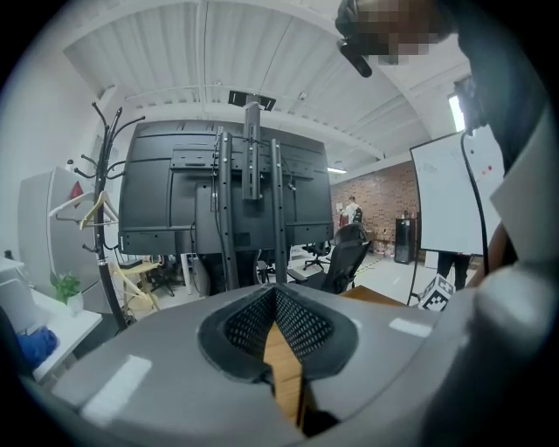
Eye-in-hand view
Which is farther from the spot the photo was taken from, the surface at (230, 209) or the surface at (348, 127)?
Answer: the surface at (348, 127)
please estimate depth for the surface at (255, 264)
Answer: 103.6 cm
Compute the norm of the vector from the surface at (305, 153) to the surface at (264, 323).
Answer: 83.8 cm
Tell me: the surface at (264, 323) or the surface at (305, 153), which is nearer the camera?
Answer: the surface at (264, 323)
Range to the surface at (229, 186)?
Answer: 45.5 cm
